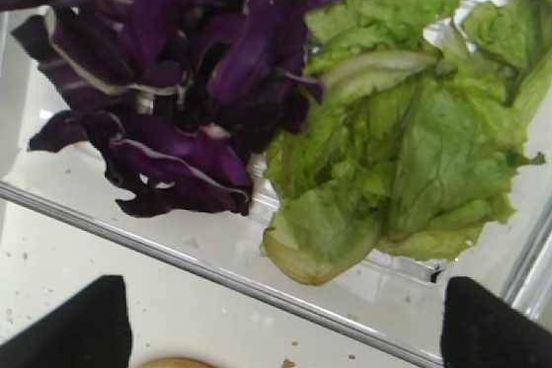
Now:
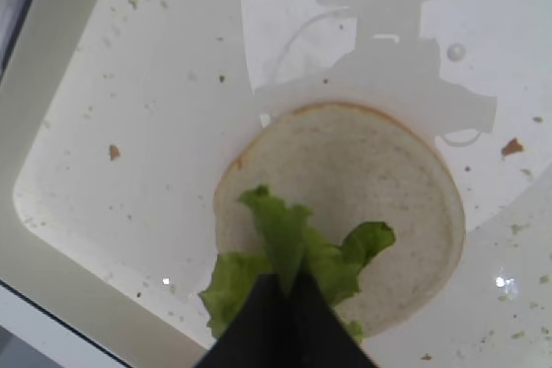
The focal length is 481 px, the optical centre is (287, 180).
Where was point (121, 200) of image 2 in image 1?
out of view
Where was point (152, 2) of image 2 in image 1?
[19, 316]
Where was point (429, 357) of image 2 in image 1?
out of view
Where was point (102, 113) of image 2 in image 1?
out of view
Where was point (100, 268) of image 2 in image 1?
out of view
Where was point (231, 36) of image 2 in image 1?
hidden
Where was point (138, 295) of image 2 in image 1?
out of view
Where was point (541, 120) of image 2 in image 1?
[295, 343]
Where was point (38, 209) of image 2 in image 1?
out of view
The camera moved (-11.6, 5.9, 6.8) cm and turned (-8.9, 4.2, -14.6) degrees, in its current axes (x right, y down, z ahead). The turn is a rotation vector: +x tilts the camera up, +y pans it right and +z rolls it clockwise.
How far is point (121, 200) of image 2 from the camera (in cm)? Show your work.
Same point in image 1: out of view, so can't triangulate
Depth ≈ 21.2 cm
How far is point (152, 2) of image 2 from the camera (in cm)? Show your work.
Same point in image 1: (19, 316)
Lens distortion: small
Corrected for the turn = (19, 316) rotated by (8.9, -4.2, 14.6) degrees = (-40, 166)
Parallax in x = -40 - 152 = -192 px
Pixels from centre = -40 - 287 = -327 px
Depth = (focal length * move right - pixels from centre * move ahead) / parallax = (481 * (-11.6) - (-327) * 6.8) / (-192) = (-5579.6 - (-2223.6)) / (-192) = -3356 / (-192) = 17.5 cm
